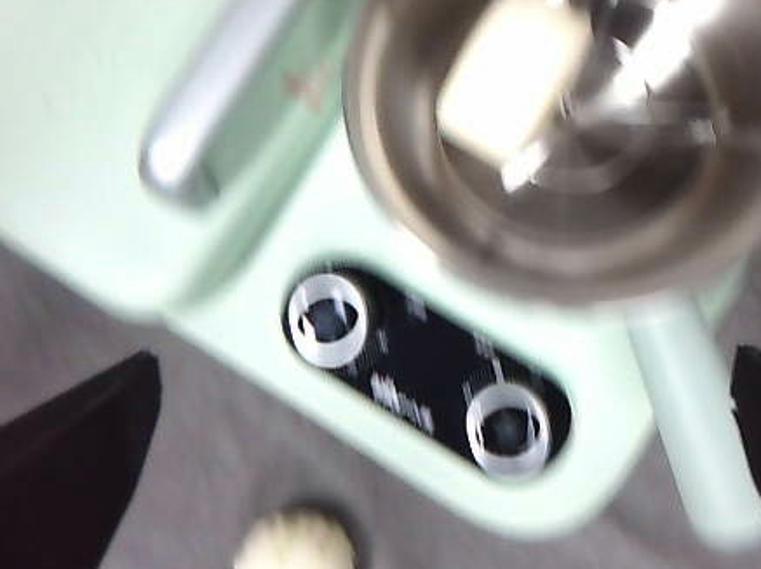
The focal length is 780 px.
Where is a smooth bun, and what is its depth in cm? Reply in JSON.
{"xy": [296, 566], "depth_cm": 35.4}
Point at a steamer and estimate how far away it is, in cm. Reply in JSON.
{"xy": [396, 145], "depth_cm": 25.8}
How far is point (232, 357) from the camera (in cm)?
34.0
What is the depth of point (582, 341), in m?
0.325
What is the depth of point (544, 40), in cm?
26.4
